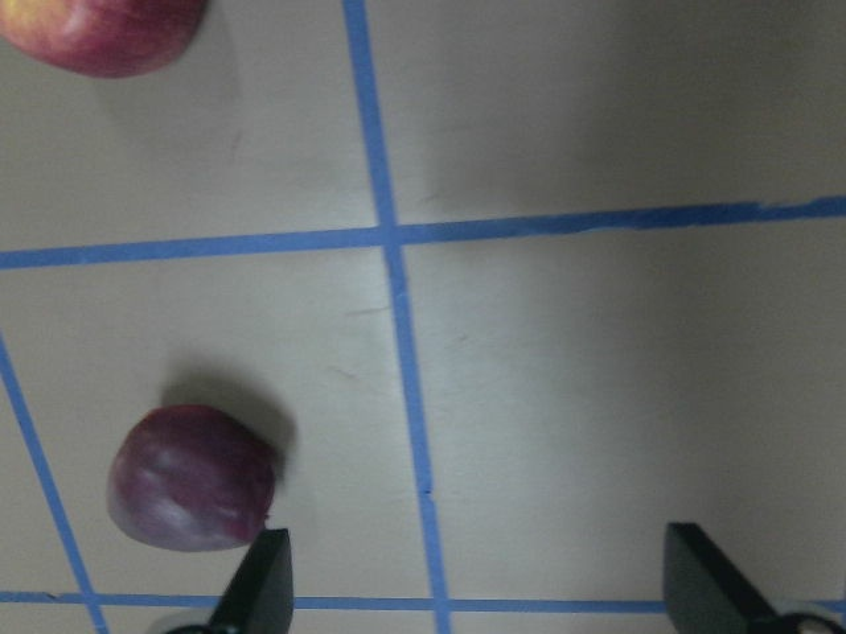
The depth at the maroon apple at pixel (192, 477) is 30.6cm.
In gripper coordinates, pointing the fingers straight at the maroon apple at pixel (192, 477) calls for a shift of 13.0cm left and 3.8cm down.
